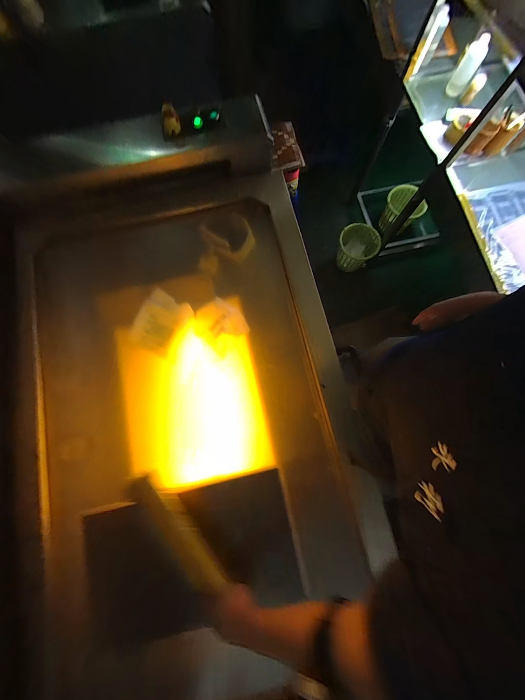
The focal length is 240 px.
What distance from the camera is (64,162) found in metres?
0.94

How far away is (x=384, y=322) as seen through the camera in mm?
1346

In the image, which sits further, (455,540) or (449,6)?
(449,6)

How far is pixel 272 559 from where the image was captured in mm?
603

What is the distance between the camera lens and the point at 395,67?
3.775ft

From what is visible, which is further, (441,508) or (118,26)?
(118,26)

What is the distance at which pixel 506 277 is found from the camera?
0.92 meters

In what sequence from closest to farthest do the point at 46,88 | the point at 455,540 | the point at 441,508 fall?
the point at 441,508 → the point at 455,540 → the point at 46,88

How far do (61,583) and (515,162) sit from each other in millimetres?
2248

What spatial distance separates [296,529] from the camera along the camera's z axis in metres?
0.67

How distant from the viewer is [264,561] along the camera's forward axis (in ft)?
1.95

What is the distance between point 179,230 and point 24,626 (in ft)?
3.75

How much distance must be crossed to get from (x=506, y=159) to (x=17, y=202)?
1.86m

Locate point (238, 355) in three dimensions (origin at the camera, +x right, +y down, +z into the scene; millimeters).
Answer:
(-83, 20, 853)

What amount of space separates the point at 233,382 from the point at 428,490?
716 millimetres

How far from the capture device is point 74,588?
670 millimetres

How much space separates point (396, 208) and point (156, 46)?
1525 mm

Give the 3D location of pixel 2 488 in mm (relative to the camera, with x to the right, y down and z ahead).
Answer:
(-734, 390, 679)

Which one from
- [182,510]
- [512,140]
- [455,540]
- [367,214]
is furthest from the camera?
[367,214]

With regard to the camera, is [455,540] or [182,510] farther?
[182,510]

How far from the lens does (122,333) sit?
79.7 centimetres

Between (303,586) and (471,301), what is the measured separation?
76.8 centimetres

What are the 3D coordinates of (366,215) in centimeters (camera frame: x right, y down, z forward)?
(80.2, -103.5, 184.9)
